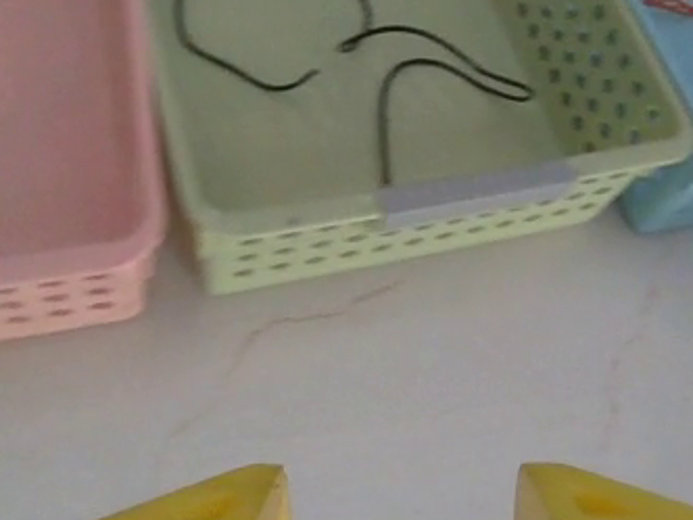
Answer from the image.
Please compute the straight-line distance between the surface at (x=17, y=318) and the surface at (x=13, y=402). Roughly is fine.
3 centimetres

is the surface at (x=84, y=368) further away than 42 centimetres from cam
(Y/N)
N

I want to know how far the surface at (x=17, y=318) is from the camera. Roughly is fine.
30 centimetres

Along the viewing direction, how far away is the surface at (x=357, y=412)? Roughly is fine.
34 centimetres

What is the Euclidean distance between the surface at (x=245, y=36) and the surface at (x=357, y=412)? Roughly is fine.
19 centimetres

